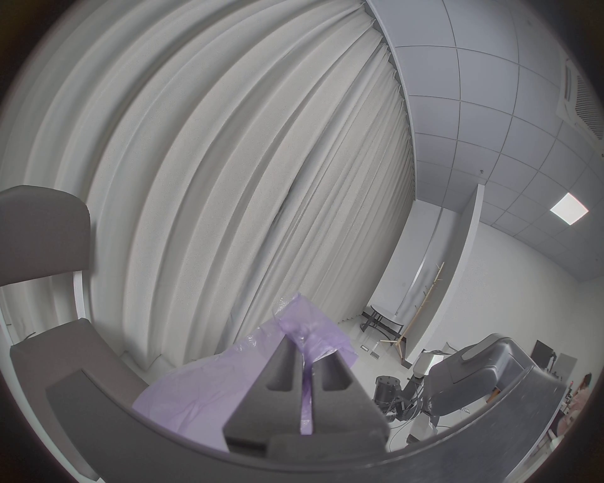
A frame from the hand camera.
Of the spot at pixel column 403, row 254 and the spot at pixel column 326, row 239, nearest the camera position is the spot at pixel column 326, row 239.
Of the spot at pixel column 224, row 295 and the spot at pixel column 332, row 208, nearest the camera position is the spot at pixel column 224, row 295.
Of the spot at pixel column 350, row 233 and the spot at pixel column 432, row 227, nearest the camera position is the spot at pixel column 350, row 233.
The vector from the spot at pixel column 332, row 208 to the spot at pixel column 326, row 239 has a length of 9.0 inches.
